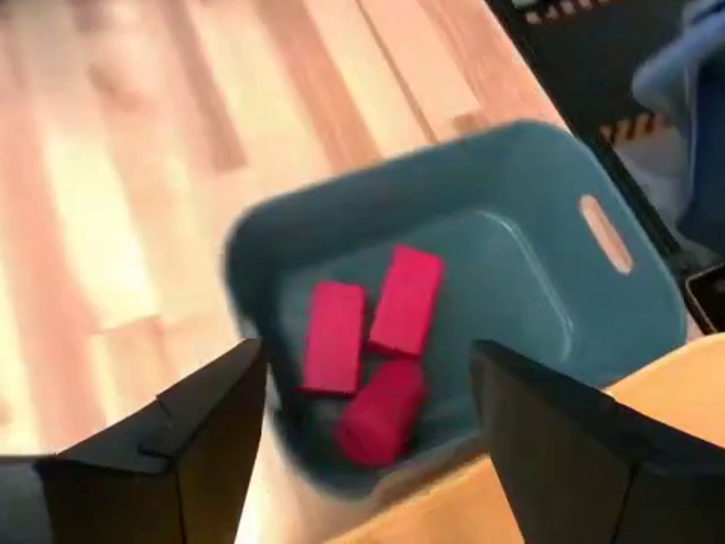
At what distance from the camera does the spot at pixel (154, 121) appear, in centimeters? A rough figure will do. roughly 35 centimeters
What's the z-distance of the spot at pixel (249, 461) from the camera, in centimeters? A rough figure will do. roughly 9 centimeters
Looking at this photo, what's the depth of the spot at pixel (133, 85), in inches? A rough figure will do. roughly 14 inches
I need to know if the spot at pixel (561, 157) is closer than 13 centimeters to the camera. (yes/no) no
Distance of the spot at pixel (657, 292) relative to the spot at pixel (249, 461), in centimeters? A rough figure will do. roughly 25 centimeters
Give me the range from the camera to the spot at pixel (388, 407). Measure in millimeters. roughly 262 millimeters
